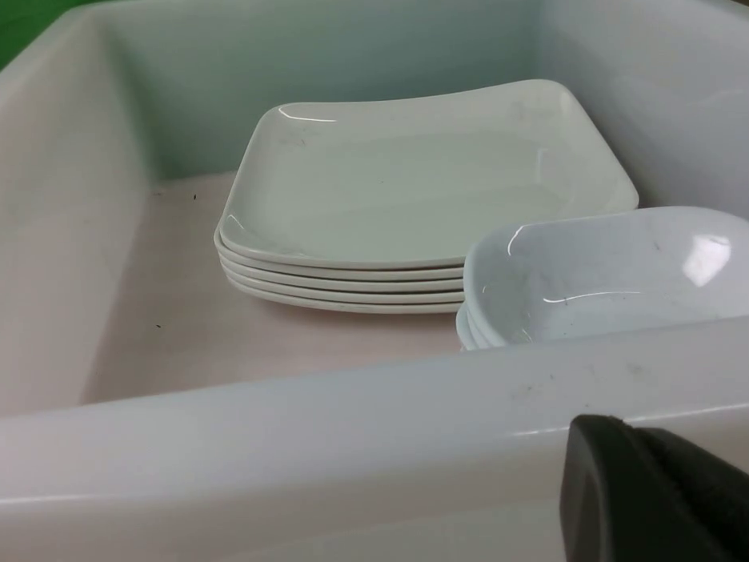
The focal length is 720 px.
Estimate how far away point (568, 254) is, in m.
0.31
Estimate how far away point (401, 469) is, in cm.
13.6
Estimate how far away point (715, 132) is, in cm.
37.3
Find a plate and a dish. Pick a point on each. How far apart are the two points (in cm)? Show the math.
Plate: at (378, 182), depth ~ 49.7 cm
Dish: at (658, 266), depth ~ 30.8 cm
Difference across the image ~ 12.9 cm
Depth difference = 49.7 - 30.8 = 18.9 cm
Straight-line distance = sqrt(difference across the image**2 + depth difference**2) = sqrt(12.9**2 + 18.9**2) = 22.9 cm
